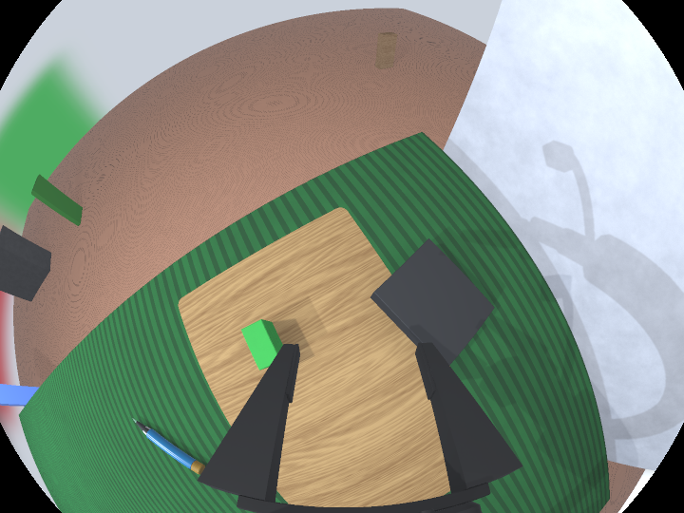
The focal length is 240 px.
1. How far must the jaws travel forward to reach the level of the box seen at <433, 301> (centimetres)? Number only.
10.3
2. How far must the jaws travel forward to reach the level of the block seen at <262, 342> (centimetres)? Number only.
7.1
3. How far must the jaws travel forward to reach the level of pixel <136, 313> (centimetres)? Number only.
10.9
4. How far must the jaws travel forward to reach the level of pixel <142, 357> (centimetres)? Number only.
6.1
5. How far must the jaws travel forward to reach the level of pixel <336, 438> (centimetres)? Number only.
1.4
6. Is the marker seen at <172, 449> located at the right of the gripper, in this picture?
No.
